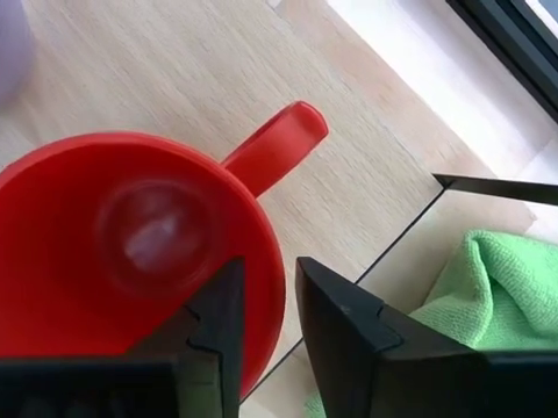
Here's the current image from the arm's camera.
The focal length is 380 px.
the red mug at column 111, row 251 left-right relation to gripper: Left
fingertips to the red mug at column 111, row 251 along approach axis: 4.0 cm
